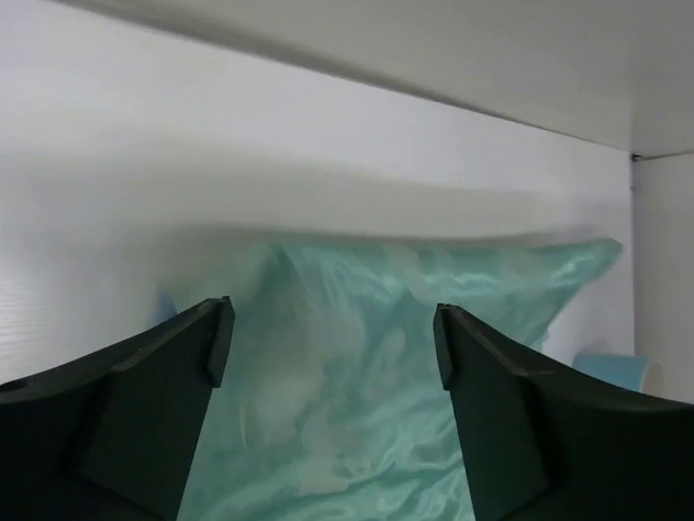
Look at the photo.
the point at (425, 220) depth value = 49 centimeters
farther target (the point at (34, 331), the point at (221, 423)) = the point at (221, 423)
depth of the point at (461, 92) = 47 centimeters
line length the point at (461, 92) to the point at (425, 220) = 14 centimeters
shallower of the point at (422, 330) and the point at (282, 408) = the point at (282, 408)
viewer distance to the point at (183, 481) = 12 centimeters
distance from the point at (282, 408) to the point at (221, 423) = 6 centimeters
